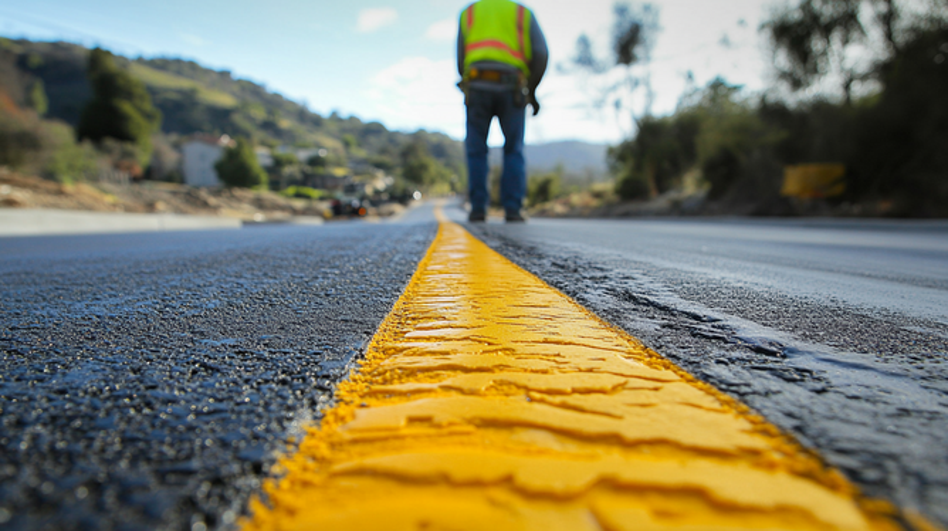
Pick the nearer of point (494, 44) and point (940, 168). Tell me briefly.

Should be point (494, 44).

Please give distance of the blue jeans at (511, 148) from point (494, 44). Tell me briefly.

Around 0.74 meters, point to point.

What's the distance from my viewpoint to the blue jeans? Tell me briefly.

About 4.49 meters.

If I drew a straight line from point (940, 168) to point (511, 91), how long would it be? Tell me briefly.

roughly 5.36 meters

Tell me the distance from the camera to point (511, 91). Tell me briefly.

Somewhere near 4.36 meters.

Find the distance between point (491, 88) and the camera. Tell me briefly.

Looks like 4.33 meters.

